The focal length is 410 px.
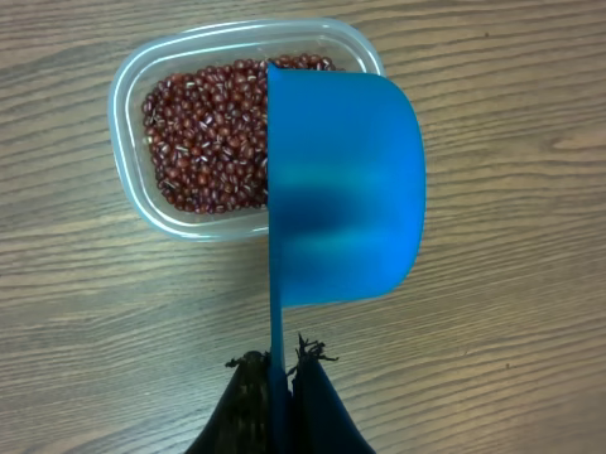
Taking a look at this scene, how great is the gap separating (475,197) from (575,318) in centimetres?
15.1

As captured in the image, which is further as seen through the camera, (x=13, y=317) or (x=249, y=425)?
(x=13, y=317)

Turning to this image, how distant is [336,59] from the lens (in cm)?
25.7

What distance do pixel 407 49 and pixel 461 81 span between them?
51mm

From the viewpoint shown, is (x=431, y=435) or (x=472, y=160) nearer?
(x=472, y=160)

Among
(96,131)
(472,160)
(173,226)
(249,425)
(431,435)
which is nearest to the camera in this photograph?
(249,425)

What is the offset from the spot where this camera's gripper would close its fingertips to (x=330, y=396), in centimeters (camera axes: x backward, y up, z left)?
(2.4, 0.5, -0.7)

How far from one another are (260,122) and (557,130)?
25.5 centimetres

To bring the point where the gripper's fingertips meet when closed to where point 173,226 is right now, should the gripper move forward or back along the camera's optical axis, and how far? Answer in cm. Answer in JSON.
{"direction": "forward", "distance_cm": 13.8}

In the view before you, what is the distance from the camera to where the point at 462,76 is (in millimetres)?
324

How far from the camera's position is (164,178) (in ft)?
0.825

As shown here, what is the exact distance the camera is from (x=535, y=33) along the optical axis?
12.98 inches

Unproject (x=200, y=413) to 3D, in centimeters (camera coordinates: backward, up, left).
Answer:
(-32.4, -14.9, 8.2)

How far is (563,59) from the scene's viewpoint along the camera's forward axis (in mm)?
337

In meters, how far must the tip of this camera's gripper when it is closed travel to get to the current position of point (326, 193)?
0.047

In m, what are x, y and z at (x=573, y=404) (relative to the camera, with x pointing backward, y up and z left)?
(-0.384, -0.165, -0.251)

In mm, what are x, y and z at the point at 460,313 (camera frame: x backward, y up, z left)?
(-351, -74, -133)

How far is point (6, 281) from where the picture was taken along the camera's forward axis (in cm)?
28.7

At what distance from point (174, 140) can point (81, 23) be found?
11.6 centimetres

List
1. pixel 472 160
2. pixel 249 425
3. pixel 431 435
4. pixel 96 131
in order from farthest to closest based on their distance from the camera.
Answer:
pixel 431 435, pixel 472 160, pixel 96 131, pixel 249 425

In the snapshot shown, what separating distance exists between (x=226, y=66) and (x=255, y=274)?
15.2 cm

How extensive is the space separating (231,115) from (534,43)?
256mm

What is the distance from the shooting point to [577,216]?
0.358 meters

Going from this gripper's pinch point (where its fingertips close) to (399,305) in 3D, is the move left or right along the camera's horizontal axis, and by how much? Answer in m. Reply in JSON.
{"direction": "right", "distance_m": 0.082}

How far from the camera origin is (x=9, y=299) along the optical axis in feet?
0.947

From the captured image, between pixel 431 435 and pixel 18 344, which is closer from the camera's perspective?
pixel 18 344

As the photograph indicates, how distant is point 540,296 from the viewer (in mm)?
363
